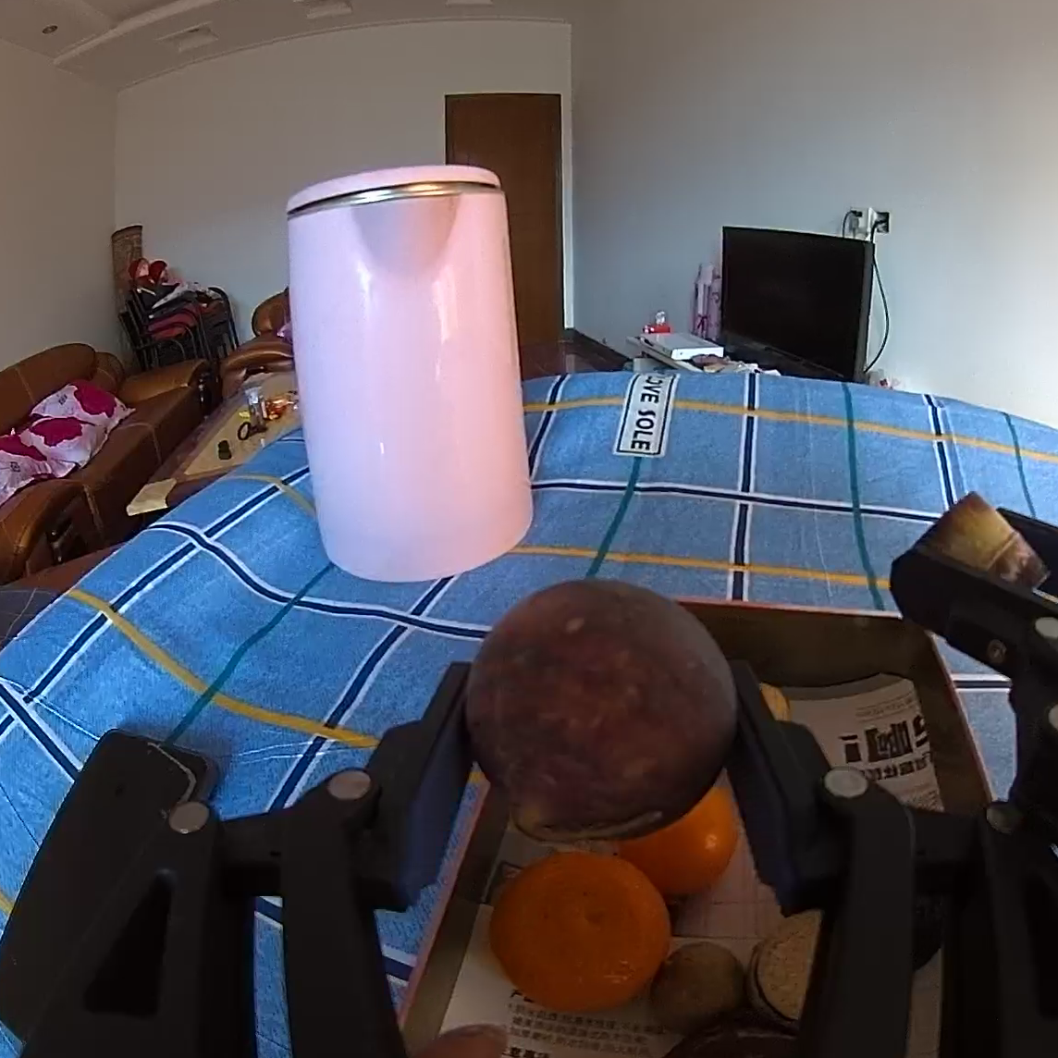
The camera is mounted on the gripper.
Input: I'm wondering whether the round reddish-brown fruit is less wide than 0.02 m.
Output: no
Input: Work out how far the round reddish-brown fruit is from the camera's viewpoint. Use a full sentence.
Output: The image puts the round reddish-brown fruit at a depth of 0.08 m.
